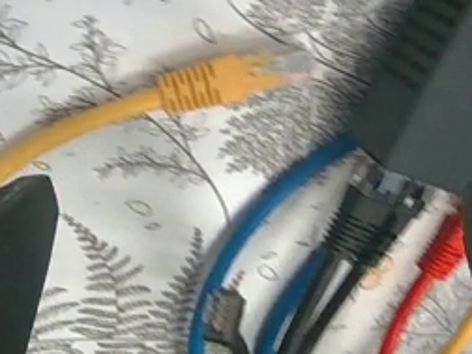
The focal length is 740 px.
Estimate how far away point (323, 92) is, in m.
0.23
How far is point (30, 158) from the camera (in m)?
0.20
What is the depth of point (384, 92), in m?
0.21
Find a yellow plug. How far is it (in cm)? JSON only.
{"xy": [225, 79], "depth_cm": 20.2}
